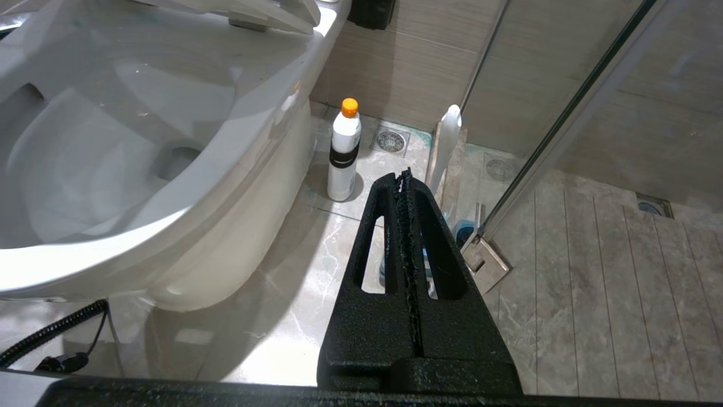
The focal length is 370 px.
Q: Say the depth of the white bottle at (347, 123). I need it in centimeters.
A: Close to 71.7 cm.
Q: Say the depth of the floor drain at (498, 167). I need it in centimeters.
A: Close to 100.5 cm.
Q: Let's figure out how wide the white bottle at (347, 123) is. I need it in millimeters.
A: Roughly 57 mm.
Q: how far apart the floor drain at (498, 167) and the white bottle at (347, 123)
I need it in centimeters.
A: Somewhere around 50.0 cm.
